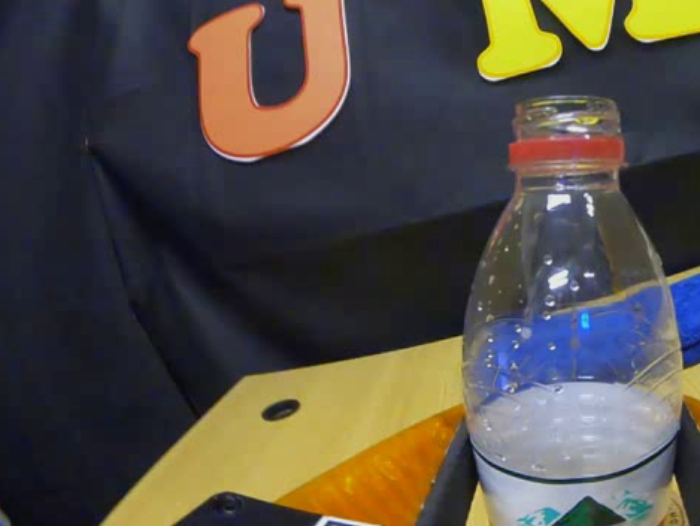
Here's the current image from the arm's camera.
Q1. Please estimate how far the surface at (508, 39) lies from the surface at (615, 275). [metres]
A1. 0.524

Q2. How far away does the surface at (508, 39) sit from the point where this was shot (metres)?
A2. 0.497

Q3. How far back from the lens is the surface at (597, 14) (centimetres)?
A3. 44.2

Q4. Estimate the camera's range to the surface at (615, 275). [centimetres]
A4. 8.9

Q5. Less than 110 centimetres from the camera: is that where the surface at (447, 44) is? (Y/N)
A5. Y

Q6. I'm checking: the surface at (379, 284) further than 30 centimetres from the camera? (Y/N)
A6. Y

